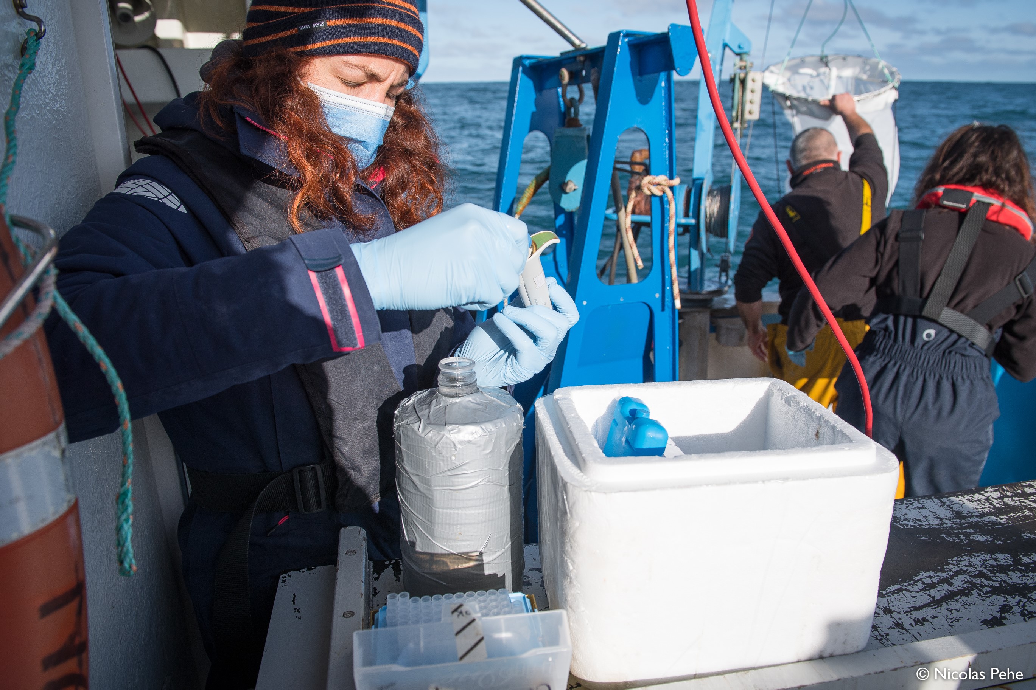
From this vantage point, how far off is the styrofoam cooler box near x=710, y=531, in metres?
~0.646 m
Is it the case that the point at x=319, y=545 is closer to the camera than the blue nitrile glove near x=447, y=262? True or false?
false
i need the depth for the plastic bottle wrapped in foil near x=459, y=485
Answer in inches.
~28.5 in
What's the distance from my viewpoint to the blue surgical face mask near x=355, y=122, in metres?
~1.001 m
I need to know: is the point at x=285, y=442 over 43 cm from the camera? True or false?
true
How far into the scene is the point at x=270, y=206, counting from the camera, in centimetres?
~90.1 cm
